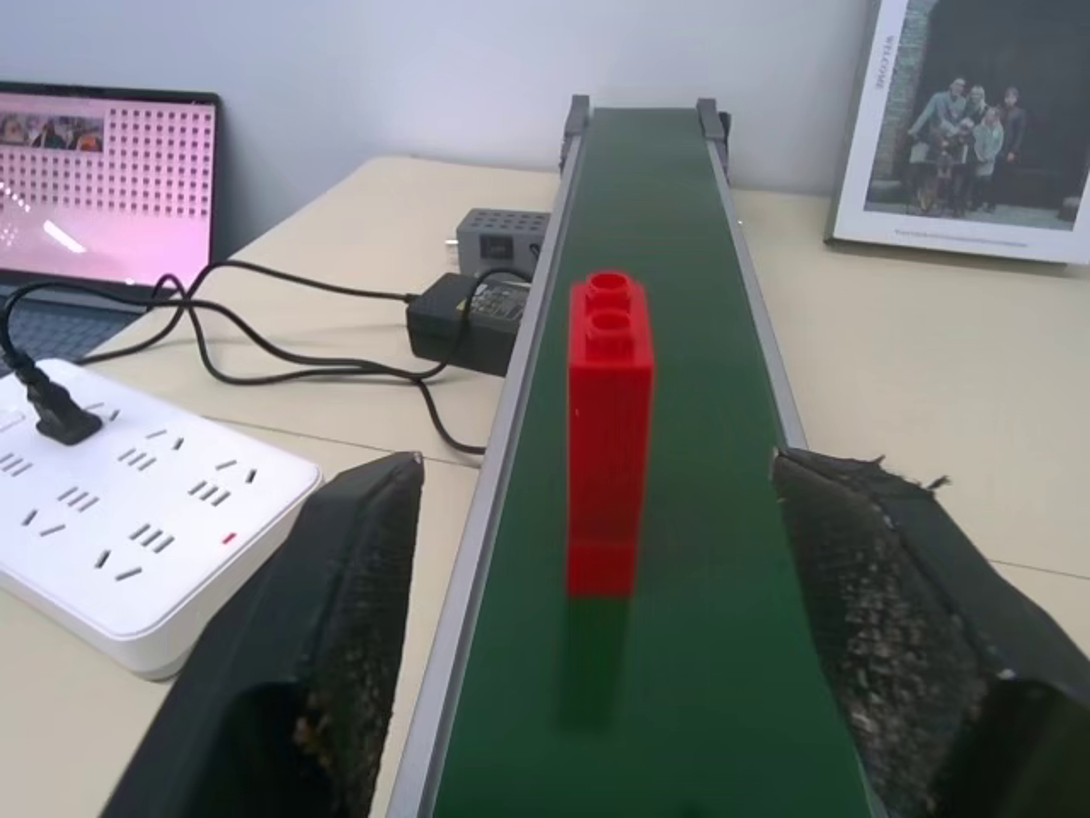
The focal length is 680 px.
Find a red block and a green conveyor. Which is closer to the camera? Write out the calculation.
Red block: at (608, 435), depth ≈ 13.2 cm
Green conveyor: at (656, 564), depth ≈ 16.8 cm
Depths: 13.2 < 16.8
Answer: red block
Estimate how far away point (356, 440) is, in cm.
32.6
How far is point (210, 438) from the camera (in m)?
0.281
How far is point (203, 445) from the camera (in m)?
0.277
